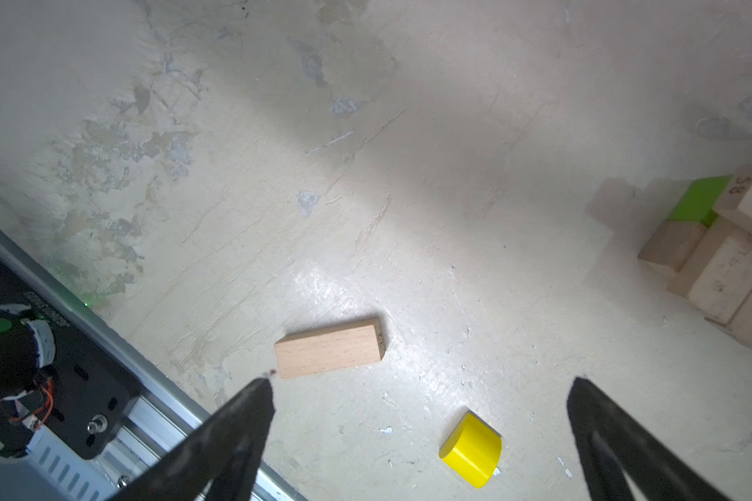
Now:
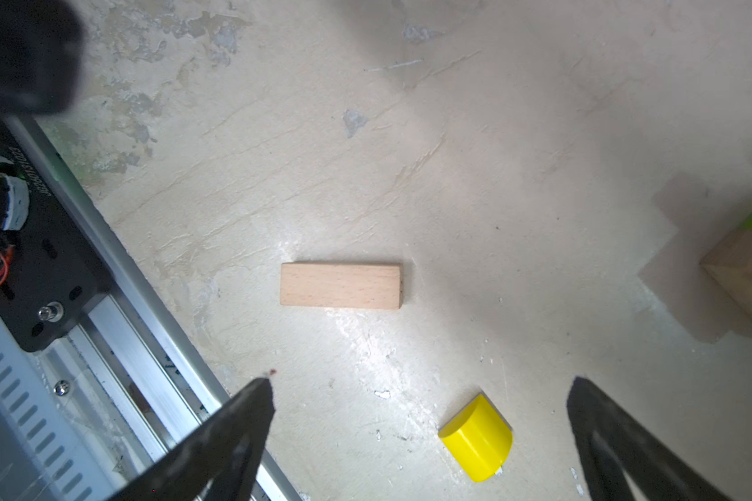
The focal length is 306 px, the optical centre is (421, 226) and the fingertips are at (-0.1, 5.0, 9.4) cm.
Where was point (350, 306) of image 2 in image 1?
[339, 367]
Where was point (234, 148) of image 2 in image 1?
[210, 248]
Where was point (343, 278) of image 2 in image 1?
[328, 345]
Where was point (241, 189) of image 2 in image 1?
[226, 283]
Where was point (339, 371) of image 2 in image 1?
[346, 419]
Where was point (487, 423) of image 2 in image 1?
[476, 436]
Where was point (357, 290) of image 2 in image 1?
[342, 353]
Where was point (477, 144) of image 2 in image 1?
[419, 196]
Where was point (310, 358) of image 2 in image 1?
[318, 413]
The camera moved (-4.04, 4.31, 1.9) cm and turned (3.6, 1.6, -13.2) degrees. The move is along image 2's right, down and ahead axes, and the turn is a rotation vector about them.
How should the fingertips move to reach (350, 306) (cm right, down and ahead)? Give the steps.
Match in image 1: (339, 367)
Lens distortion: small, but non-square pixels can throw off triangulation
Estimated depth ≈ 18.5 cm
Right of the camera ≈ -4.3 cm
Down from the camera ≈ 4.5 cm
Offset = (right, down, depth) − fingertips = (-4.3, 4.5, 18.5) − (-0.1, 5.0, 9.4) = (-4.2, -0.5, 9.1) cm
Between the fingers? no
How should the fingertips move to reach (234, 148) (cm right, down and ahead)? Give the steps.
Match in image 1: (210, 248)
Lens distortion: small, but non-square pixels can throw off triangulation
Estimated depth ≈ 21.1 cm
Right of the camera ≈ -13.0 cm
Down from the camera ≈ -5.1 cm
Offset = (right, down, depth) − fingertips = (-13.0, -5.1, 21.1) − (-0.1, 5.0, 9.4) = (-12.9, -10.1, 11.7) cm
Between the fingers? no
